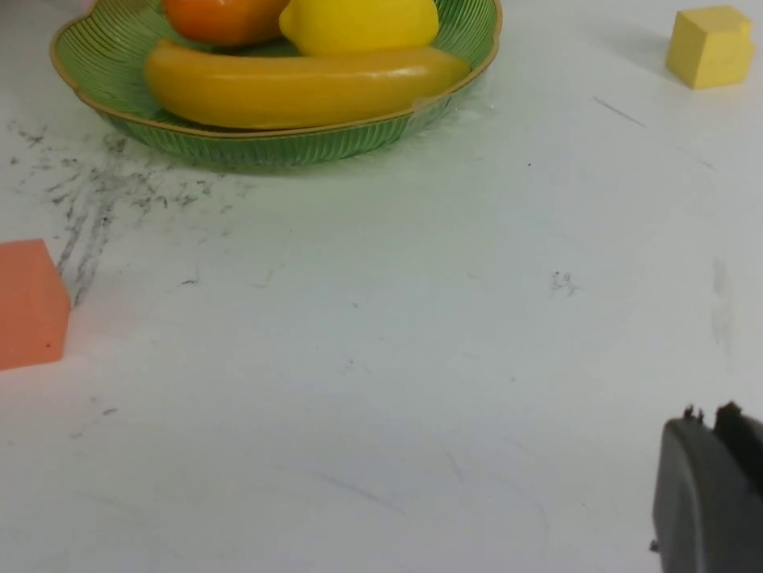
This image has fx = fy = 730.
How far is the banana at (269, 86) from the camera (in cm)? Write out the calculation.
Real size: about 15.9 cm
Endpoints: (146, 83), (444, 91)
Apparent size = sqrt((444 - 146)^2 + (91 - 83)^2) = 298 px
Depth = focal length * real size / apparent size = 730 * 15.9 / 298 = 38.9 cm
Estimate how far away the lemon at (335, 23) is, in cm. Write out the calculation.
Real size: about 8.6 cm
Endpoints: (279, 23), (438, 23)
Apparent size = 438 - 279 = 159 px
Depth = focal length * real size / apparent size = 730 * 8.6 / 159 = 39.5 cm
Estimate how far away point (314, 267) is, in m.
0.322
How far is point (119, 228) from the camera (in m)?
0.344
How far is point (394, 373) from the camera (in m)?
0.277
